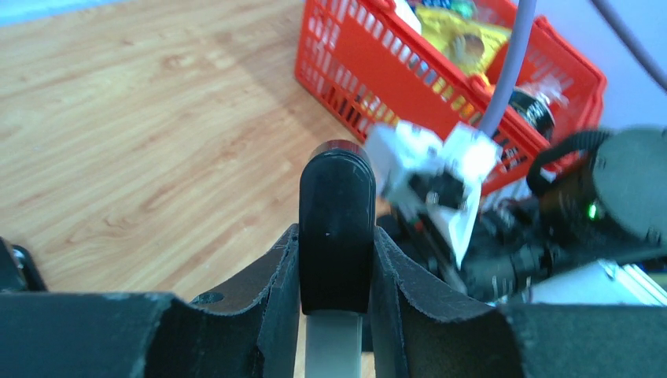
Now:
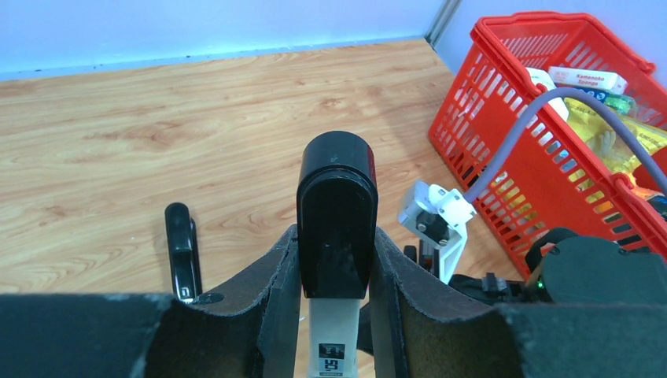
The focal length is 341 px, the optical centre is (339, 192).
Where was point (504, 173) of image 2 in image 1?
[376, 98]
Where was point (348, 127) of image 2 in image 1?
[204, 87]
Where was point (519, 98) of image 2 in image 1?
[371, 16]
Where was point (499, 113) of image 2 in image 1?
[356, 37]
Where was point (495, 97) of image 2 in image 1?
[349, 19]
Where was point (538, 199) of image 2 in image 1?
[410, 115]
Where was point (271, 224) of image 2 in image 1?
[138, 220]
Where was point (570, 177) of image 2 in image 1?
[434, 88]
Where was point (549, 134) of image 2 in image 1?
[407, 49]
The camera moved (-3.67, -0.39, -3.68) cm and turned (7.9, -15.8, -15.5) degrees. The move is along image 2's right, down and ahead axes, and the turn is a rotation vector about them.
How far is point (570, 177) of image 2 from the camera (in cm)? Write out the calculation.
In image 1: (434, 88)
Lens distortion: small
With the camera's turn undone = (434, 88) rotated by (-7.9, 15.8, 15.5) degrees = (563, 172)
Disparity in x = 563 - 570 = -7 px, too small to triangulate
Depth ≈ 45.0 cm
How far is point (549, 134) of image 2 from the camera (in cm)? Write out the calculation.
In image 1: (407, 49)
Lens distortion: small
With the camera's turn undone = (407, 49) rotated by (-7.9, 15.8, 15.5) degrees = (540, 126)
Disparity in x = 540 - 549 = -9 px, too small to triangulate
Depth ≈ 46.6 cm
